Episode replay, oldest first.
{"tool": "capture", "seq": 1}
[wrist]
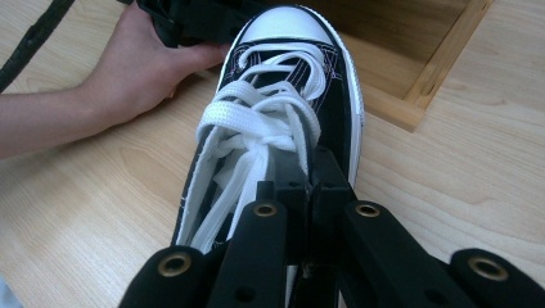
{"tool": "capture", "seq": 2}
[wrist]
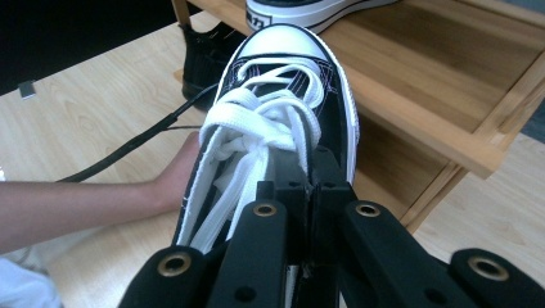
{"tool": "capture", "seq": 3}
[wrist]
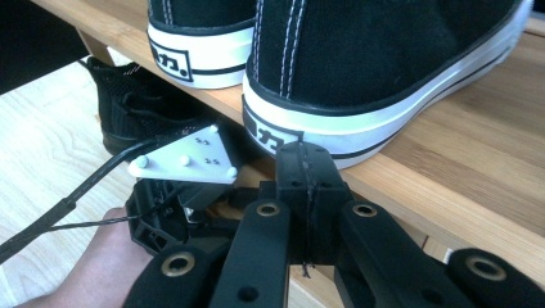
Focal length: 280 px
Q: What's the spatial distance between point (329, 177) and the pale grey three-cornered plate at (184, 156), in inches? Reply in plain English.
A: approx 4.5 in
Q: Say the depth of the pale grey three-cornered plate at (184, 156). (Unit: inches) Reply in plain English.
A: 6.8 in.
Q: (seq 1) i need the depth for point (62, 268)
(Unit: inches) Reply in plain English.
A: Maybe 8.2 in.
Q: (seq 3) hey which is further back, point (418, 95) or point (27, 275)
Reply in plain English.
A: Point (27, 275), it's more distant.
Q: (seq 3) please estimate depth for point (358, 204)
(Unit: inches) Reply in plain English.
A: I'd say 2.9 in.
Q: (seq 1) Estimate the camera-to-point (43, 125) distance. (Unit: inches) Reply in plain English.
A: Somewhere near 8.3 in.
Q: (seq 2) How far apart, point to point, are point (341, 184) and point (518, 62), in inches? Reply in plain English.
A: Roughly 10.2 in.
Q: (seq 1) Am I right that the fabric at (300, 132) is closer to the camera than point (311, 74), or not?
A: yes
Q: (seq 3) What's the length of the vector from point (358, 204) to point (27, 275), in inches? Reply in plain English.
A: That's roughly 13.6 in.
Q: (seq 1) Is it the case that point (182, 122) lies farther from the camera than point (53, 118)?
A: yes
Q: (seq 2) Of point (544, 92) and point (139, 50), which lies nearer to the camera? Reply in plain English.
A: It's point (544, 92).
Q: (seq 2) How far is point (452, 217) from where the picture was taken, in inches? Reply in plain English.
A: That's 13.7 in.
